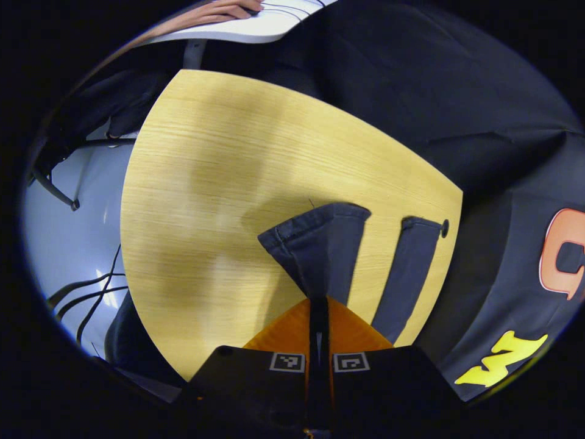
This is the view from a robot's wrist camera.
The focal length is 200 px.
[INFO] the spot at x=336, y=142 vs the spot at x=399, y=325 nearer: the spot at x=336, y=142
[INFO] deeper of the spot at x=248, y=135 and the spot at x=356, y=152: the spot at x=356, y=152
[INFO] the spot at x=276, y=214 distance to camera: 20 cm
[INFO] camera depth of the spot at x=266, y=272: 21 cm
